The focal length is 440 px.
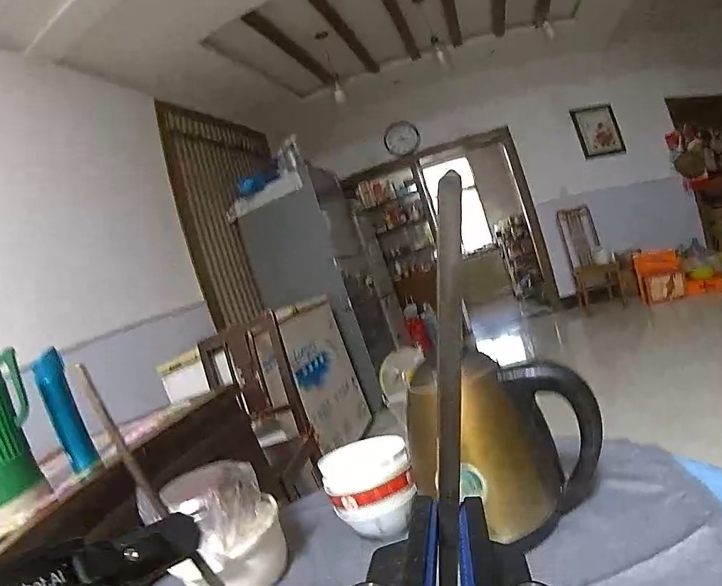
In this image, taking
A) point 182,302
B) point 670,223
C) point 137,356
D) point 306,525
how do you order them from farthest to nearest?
point 670,223 → point 182,302 → point 137,356 → point 306,525

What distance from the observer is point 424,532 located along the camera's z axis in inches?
3.66

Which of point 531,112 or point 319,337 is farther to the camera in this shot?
point 531,112

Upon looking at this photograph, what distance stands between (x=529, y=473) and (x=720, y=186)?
16.001 feet

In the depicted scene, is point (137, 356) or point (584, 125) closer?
point (137, 356)

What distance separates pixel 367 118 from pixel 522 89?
5.379 feet

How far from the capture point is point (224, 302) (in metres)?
2.742

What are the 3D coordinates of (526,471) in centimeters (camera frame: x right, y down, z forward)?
(15.7, 16.8, 37.2)

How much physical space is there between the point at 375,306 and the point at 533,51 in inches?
122.97

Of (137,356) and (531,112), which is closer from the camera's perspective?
(137,356)

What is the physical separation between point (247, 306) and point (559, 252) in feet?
10.013

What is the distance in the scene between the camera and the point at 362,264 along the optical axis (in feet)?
11.608

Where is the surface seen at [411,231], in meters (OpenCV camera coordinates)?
(0.521, -0.662, 4.663)

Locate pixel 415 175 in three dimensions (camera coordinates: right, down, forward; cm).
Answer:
(54.2, -127.7, 459.1)

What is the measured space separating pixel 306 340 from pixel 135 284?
3.168ft

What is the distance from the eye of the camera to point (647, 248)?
12.498 feet

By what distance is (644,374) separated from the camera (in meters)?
1.991

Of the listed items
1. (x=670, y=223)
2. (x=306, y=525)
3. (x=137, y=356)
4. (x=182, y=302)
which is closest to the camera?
(x=306, y=525)

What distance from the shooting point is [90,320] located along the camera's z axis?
5.604 feet

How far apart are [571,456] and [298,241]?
105.15 inches

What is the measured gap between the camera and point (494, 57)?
12.846 feet

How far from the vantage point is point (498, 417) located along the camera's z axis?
1.250 ft

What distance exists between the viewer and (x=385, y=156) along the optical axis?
178.45 inches
